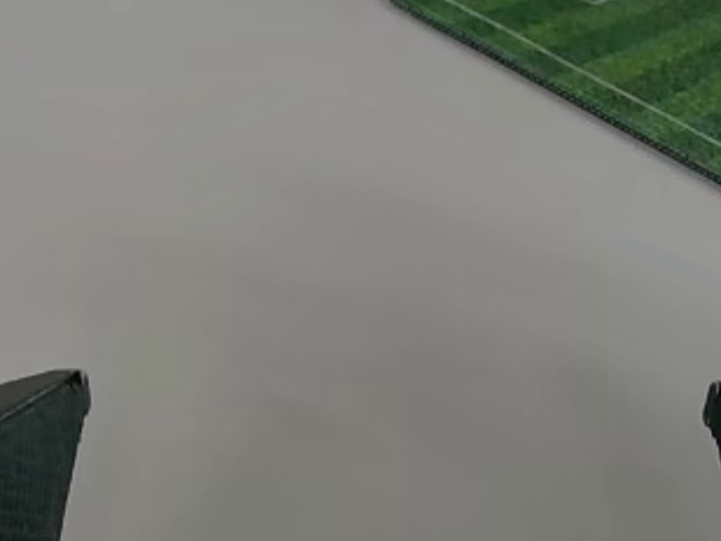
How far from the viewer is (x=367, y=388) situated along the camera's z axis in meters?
0.15

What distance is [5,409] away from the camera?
0.255 feet

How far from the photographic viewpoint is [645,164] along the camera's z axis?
9.01 inches

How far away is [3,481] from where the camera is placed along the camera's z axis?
0.244 feet

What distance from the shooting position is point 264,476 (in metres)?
0.13

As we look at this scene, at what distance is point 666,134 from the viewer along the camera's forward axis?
0.780 ft

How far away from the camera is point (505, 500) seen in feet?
0.43

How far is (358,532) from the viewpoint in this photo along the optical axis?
124 millimetres

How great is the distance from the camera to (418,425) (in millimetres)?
141
